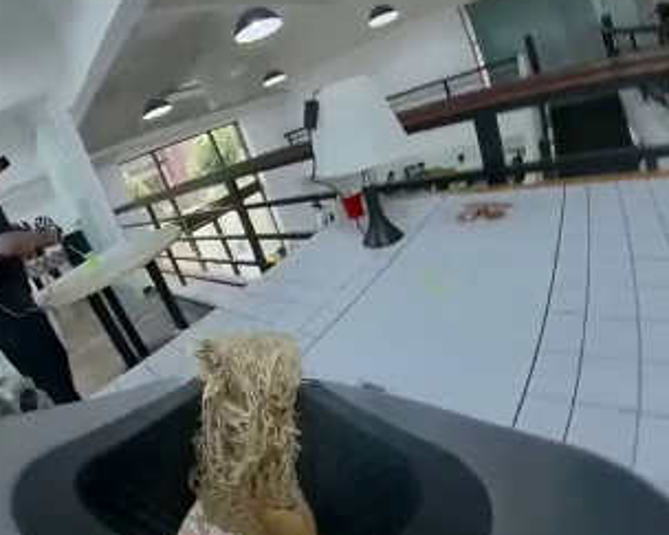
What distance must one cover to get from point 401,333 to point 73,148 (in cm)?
320.6

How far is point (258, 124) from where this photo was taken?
654.9 cm

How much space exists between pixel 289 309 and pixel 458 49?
5.881 meters

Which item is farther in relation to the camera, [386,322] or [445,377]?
[386,322]

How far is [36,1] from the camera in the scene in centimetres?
161.5

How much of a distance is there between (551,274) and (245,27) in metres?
3.121

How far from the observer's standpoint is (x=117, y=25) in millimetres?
1369

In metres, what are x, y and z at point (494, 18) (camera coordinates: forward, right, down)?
(4.405, 2.773, -3.828)

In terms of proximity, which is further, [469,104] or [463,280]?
[469,104]

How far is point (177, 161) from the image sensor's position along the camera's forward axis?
225.65 inches

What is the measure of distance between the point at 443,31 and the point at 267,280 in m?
5.860

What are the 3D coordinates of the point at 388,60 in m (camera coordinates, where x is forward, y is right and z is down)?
(5.452, 1.123, -3.710)

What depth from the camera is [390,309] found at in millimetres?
554

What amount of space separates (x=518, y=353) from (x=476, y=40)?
20.046ft

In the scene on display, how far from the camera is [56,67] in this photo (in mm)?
1987

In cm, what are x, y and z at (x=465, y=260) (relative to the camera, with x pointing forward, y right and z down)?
(60.7, 23.8, -0.9)

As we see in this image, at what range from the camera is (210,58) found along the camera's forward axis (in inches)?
188.04

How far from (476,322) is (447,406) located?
0.143 meters

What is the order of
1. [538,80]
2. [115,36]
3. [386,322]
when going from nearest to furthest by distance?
[386,322] < [538,80] < [115,36]

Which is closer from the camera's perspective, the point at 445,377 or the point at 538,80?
the point at 445,377

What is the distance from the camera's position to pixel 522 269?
1.723 feet

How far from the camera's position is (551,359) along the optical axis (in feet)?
1.207

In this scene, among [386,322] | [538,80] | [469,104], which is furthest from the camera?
[469,104]
